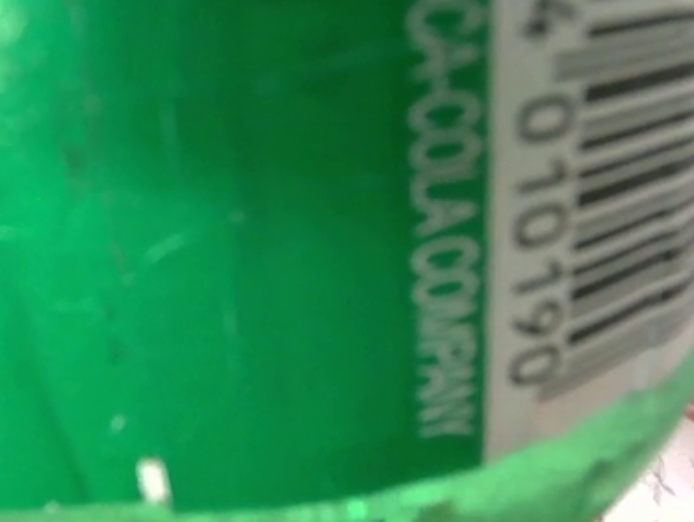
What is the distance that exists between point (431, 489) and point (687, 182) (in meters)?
0.032

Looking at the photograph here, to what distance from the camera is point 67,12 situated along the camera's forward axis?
0.139 ft

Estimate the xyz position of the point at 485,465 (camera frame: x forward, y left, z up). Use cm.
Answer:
(5.5, -1.0, -1.5)

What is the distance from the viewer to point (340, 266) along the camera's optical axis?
4.8 cm

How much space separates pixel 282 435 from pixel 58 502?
17mm

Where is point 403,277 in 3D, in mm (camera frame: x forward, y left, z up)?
(49, -4, -1)

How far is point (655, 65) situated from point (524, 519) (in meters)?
0.036

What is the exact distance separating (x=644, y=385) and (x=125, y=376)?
0.043 metres

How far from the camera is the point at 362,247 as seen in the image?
0.048 metres

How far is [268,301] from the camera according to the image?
0.156 ft

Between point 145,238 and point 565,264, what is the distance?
0.030 meters

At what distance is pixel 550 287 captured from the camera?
54mm

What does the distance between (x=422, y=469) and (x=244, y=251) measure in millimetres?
21

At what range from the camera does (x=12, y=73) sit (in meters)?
0.043

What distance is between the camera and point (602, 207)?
54mm

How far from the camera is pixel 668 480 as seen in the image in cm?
32.7

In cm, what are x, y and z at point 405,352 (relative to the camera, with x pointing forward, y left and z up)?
(5.0, -0.4, -0.6)

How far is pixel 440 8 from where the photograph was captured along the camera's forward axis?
0.045 meters
